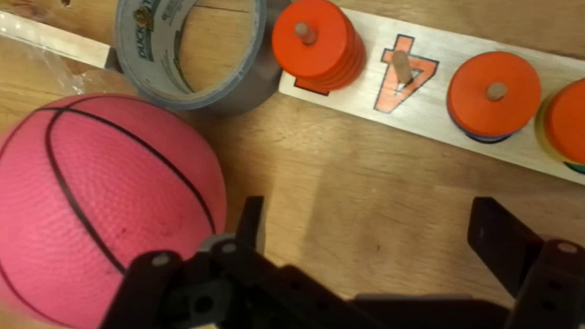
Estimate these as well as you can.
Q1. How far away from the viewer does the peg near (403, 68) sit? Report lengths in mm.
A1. 188

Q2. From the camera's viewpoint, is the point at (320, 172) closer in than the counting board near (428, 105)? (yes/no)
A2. No.

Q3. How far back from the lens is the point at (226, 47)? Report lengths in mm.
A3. 244

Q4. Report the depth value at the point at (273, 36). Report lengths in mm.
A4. 176

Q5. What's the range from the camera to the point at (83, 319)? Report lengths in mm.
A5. 169

